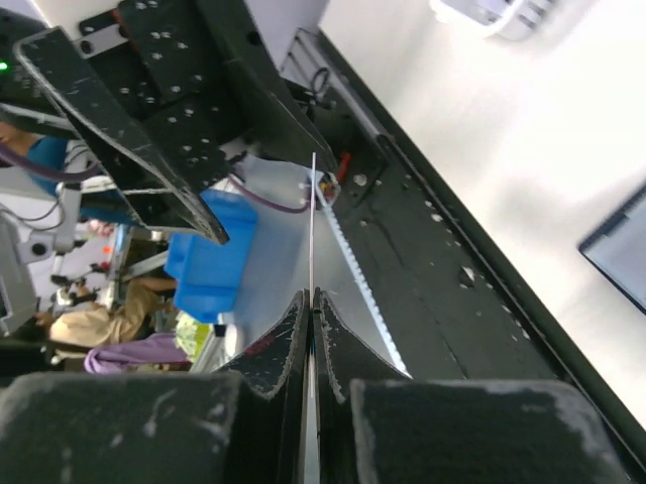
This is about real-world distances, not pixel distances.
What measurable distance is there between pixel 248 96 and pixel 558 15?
24.5 cm

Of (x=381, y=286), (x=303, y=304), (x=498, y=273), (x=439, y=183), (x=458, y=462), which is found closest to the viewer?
(x=458, y=462)

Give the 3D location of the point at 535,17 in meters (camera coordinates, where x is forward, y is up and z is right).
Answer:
(0.296, 0.173, 0.161)

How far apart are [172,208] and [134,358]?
2756 millimetres

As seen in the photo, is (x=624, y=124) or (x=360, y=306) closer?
(x=624, y=124)

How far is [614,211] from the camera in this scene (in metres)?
0.24

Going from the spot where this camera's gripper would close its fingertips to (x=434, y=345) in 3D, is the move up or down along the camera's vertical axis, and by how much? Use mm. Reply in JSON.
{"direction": "down", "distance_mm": 66}

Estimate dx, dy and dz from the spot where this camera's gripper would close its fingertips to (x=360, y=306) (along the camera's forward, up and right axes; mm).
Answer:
(288, -47, 46)

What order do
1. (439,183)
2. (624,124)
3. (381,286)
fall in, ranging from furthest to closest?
(381,286)
(439,183)
(624,124)

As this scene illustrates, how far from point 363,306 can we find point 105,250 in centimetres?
338.8

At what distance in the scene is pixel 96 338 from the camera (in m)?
2.69

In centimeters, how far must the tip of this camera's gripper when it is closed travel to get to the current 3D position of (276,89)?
10.8

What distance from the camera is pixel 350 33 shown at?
539mm

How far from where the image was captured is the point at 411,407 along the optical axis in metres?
0.03

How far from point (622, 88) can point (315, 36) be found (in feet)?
1.69

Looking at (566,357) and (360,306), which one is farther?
(360,306)

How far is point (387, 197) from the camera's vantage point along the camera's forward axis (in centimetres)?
42.5

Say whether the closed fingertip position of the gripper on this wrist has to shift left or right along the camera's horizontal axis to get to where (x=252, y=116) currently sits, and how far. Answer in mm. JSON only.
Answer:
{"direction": "left", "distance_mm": 37}

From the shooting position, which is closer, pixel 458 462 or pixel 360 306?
pixel 458 462

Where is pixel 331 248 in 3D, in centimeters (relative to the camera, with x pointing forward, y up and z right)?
(50.3, -0.4, 1.1)

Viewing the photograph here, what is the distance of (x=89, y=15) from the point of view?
0.19 metres

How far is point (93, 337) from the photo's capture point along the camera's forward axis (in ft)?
8.81

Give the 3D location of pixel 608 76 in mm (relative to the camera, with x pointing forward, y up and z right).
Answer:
(256, 111, 187)

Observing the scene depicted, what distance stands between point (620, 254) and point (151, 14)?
0.946ft

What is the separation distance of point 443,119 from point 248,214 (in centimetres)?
42.3

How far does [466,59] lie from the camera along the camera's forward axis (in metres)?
0.36

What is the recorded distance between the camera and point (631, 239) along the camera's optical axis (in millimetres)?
226
